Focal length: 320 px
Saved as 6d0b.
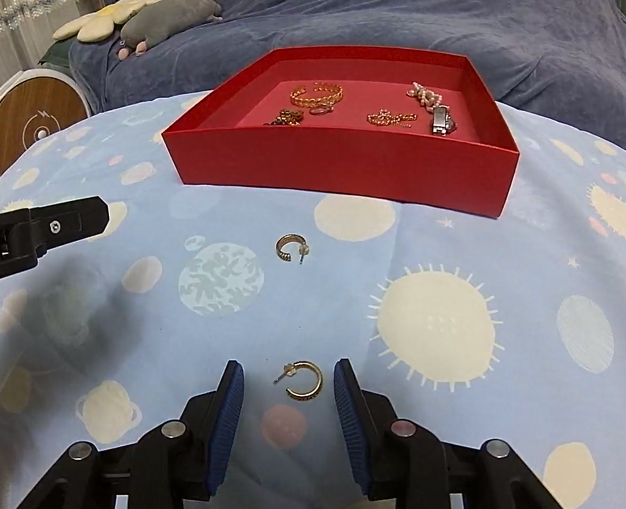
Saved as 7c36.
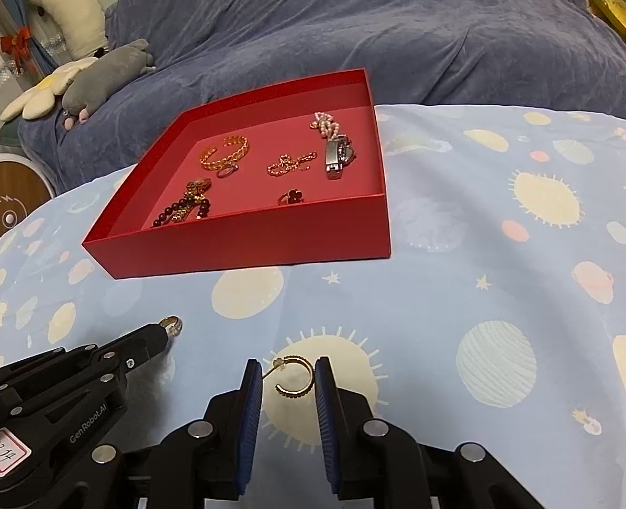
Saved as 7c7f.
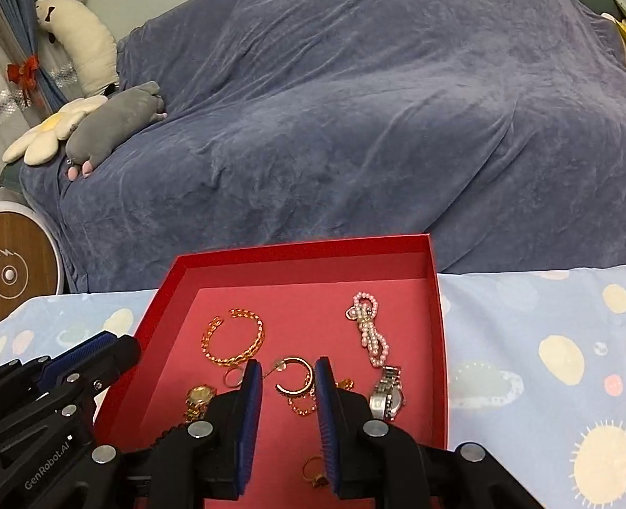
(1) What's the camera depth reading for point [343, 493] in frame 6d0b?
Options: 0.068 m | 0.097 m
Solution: 0.097 m
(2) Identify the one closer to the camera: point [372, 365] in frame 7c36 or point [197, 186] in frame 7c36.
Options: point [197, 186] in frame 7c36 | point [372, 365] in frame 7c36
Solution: point [372, 365] in frame 7c36
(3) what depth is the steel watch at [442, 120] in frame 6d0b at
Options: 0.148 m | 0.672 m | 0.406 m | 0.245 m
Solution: 0.245 m
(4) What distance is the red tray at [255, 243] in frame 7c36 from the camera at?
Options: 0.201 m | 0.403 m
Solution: 0.201 m
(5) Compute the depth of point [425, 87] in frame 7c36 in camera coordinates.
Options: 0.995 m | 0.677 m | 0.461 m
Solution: 0.677 m
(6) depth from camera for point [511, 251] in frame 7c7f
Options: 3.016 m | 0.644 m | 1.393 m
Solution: 0.644 m
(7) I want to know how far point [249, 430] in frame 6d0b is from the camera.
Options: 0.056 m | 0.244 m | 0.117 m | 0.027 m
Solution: 0.117 m
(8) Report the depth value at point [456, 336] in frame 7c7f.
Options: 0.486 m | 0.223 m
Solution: 0.223 m
